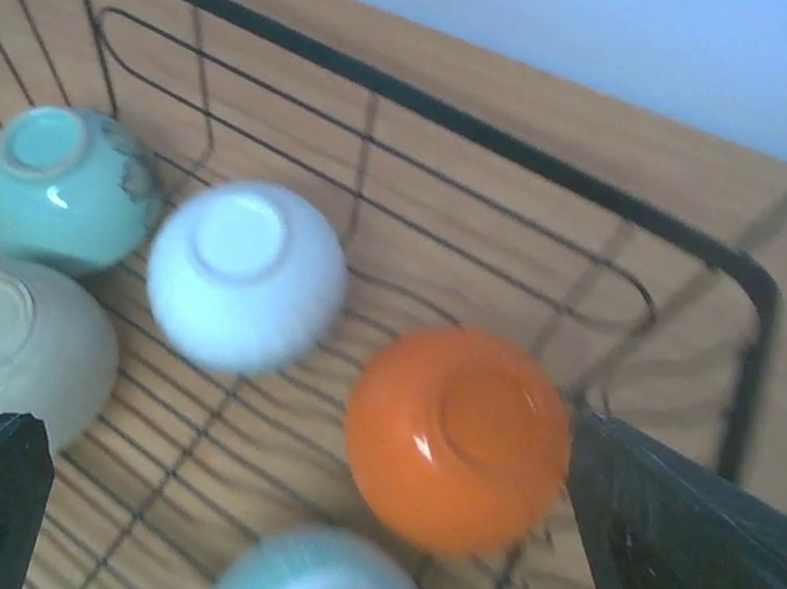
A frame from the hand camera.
[request] Which of the image's two halves, left or right, should you print if you want the part of the dish rack located at (199, 464) in the print?
[reply] left
[request] Hit the dish rack located at (199, 464) sideways toward the farthest side edge of the frame. Which way is that, right or left?
[reply] right
